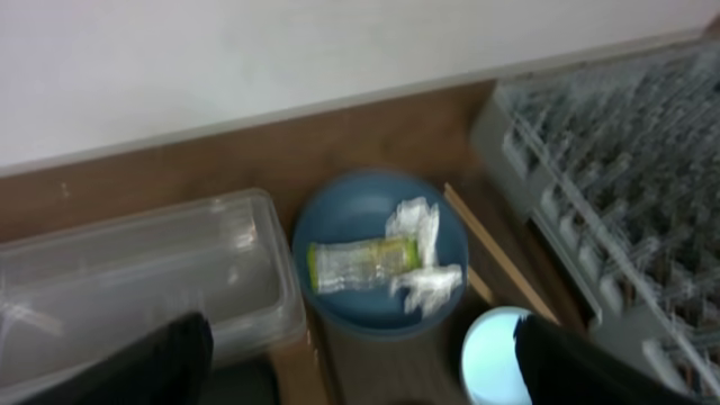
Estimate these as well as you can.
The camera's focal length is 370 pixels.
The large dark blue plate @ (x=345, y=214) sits forty-eight centimetres from the camera.
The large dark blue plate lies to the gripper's left.
